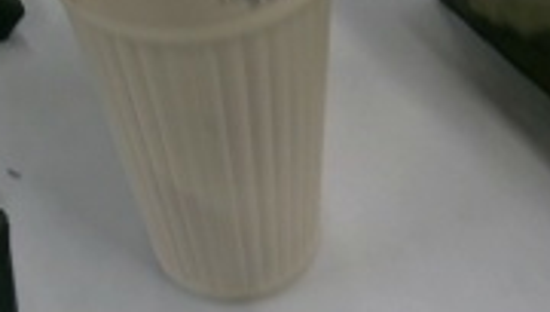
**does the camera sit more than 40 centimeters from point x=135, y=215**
No

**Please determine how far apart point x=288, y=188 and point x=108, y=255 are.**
Roughly 7.7 centimeters in a straight line.

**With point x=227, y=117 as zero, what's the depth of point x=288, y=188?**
2.8 centimeters farther.

